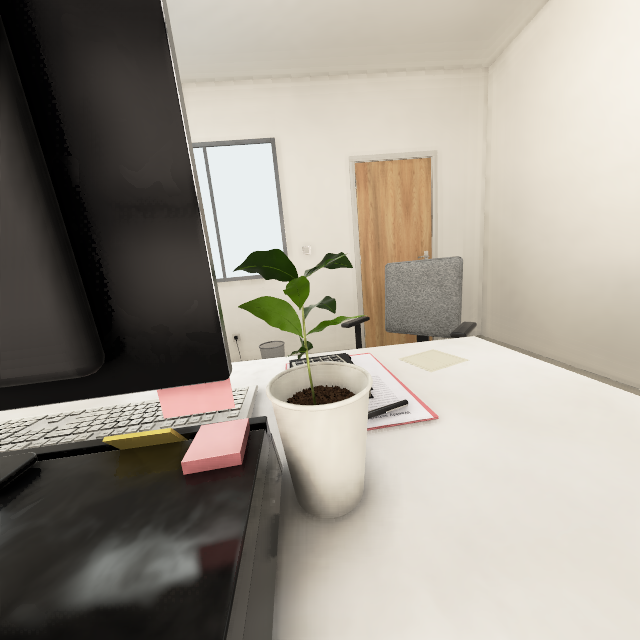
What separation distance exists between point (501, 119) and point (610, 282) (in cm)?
178.3

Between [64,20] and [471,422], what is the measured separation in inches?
19.26

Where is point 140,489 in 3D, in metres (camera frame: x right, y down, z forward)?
(-0.137, 0.129, 0.192)

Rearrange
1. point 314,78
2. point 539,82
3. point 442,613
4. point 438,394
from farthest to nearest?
point 314,78 → point 539,82 → point 438,394 → point 442,613

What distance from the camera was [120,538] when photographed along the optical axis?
0.16 meters

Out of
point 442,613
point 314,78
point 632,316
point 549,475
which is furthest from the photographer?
point 314,78

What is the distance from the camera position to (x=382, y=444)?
0.32 m

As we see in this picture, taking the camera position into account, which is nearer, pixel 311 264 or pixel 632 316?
pixel 632 316

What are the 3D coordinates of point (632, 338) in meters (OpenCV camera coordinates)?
(1.935, 0.115, 1.566)

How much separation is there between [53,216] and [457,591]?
33.1cm

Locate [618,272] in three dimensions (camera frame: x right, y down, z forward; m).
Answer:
(1.891, -0.301, 1.602)

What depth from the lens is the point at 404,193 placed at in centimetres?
260.0

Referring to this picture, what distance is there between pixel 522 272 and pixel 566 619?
110.28 inches

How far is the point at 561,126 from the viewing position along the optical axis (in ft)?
6.06

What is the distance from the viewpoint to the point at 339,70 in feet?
7.59

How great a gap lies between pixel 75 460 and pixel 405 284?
1.48 m

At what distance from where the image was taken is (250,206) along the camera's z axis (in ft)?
8.23

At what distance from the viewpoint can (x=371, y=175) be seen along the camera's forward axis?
8.355 ft

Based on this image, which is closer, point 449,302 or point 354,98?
point 449,302

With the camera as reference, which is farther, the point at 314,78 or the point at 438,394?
the point at 314,78

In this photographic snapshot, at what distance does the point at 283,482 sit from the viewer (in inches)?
10.79

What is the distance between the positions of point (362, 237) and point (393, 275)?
1277 mm

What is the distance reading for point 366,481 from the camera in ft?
0.87
